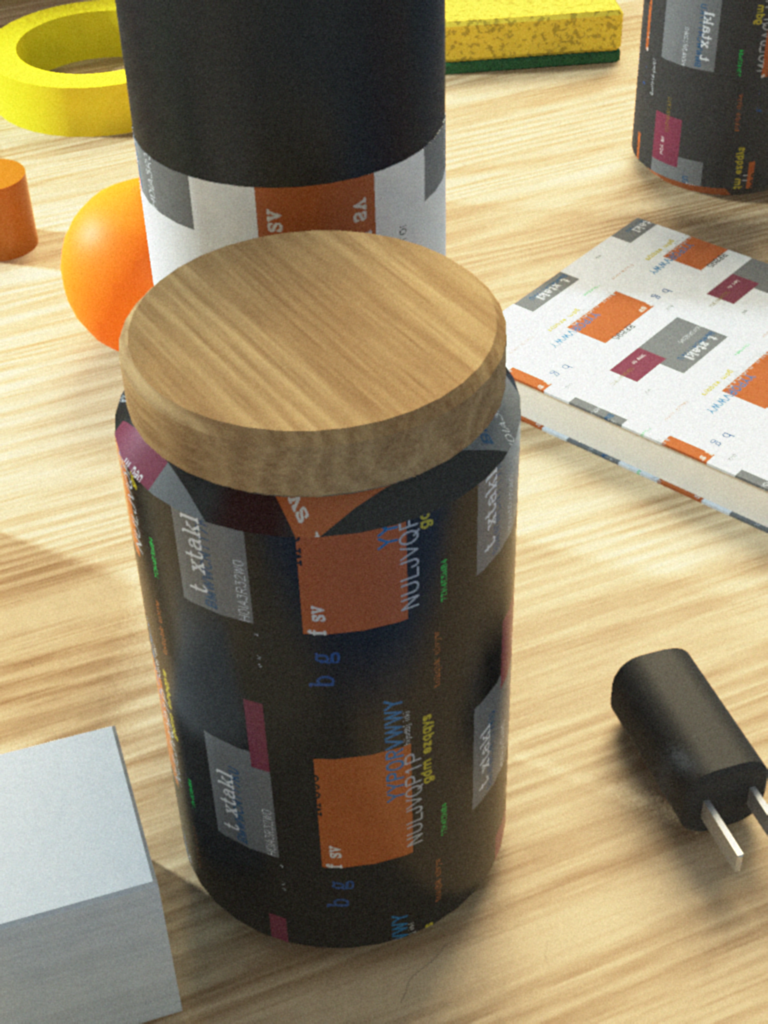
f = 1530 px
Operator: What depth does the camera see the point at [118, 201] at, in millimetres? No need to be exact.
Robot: 529
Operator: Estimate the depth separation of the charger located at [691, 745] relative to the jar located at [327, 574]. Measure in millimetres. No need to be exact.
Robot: 98
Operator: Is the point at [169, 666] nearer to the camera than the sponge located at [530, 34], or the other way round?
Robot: point at [169, 666]
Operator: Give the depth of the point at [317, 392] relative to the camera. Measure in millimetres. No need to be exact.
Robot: 278
